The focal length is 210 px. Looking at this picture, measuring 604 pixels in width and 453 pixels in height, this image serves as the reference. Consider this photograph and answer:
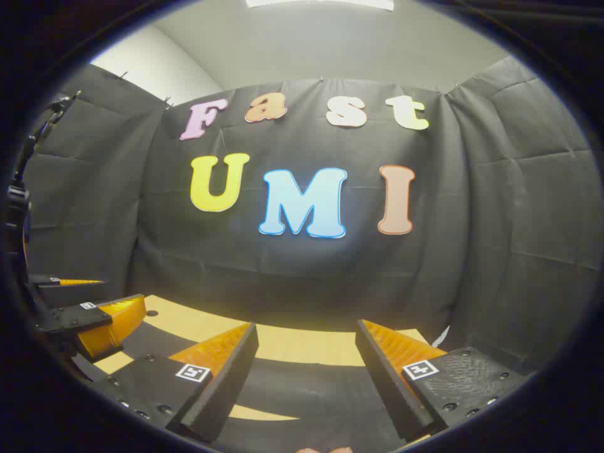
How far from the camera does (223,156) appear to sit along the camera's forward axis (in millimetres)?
788

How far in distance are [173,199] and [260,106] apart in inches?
25.24

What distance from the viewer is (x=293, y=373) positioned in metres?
0.369

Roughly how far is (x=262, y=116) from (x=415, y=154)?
28.04 inches

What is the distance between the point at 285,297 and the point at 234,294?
0.212m

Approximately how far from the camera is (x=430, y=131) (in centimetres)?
71.2

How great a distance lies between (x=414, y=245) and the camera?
2.356ft

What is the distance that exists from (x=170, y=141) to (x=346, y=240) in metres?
1.033

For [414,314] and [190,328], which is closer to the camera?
[190,328]

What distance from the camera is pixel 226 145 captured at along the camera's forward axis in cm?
79.1

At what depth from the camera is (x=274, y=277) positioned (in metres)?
0.735

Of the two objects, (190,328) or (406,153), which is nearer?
(190,328)

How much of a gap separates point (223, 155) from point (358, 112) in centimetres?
64.2

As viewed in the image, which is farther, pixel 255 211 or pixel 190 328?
pixel 255 211

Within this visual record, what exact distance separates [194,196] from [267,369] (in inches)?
30.93

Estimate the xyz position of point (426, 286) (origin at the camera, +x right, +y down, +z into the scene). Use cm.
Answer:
(51.9, 28.3, 69.6)

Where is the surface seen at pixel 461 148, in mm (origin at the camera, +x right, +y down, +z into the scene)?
(728, -417, 647)

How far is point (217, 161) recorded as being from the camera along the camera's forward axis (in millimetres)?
790

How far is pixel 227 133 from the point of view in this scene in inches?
31.30

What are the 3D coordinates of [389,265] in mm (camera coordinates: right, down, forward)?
(339, 172, 720)

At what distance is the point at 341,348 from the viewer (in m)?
0.502
